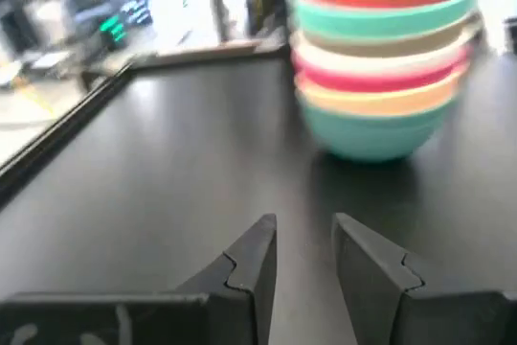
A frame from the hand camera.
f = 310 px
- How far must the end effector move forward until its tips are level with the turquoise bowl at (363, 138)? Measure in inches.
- 7.2 inches
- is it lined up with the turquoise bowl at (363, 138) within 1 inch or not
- no
